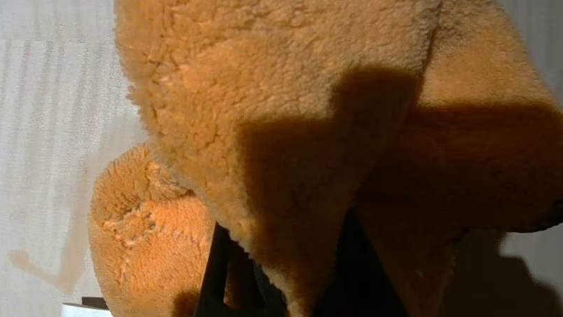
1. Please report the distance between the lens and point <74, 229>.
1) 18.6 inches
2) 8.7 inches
2)
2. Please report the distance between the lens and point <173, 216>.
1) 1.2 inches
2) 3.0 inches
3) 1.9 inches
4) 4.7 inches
4)
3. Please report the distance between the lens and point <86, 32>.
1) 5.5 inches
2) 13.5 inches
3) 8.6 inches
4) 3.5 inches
3)
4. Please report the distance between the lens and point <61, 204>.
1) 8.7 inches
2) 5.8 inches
1)
